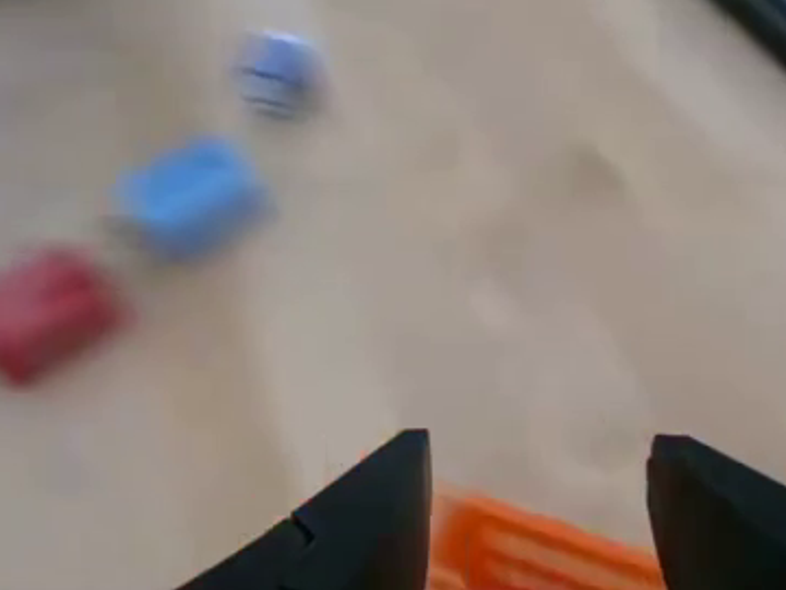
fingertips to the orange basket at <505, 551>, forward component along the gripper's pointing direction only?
8 cm
